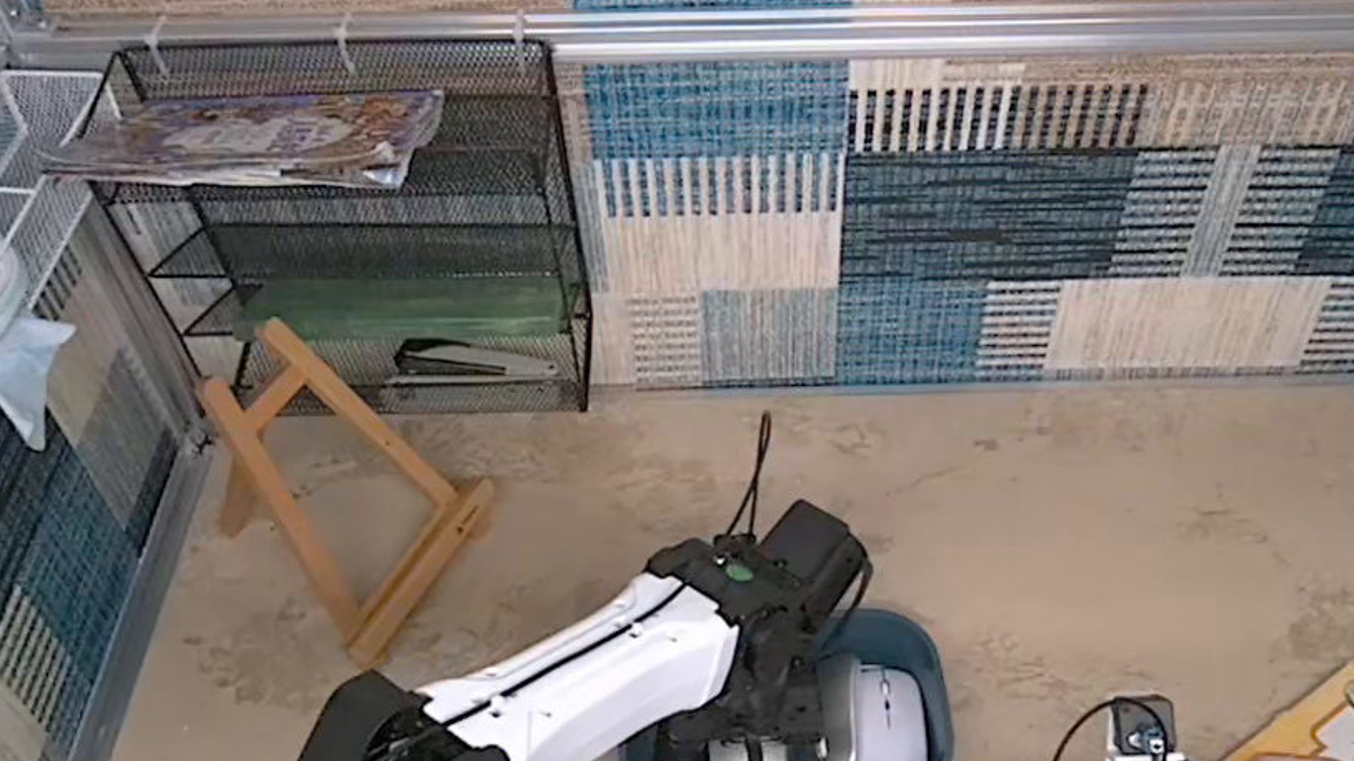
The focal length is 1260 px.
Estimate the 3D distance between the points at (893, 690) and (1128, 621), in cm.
21.1
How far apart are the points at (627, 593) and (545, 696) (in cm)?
10.3
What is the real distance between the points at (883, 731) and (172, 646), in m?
0.595
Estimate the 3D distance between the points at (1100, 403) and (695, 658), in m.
0.705
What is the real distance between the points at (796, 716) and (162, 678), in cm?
55.3
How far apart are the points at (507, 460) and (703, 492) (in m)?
0.189
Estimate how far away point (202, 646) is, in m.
1.053
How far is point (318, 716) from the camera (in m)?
0.529
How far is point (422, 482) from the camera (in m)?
1.062
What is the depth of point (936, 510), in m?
1.137
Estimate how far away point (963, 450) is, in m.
1.183
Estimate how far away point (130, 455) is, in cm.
116.0
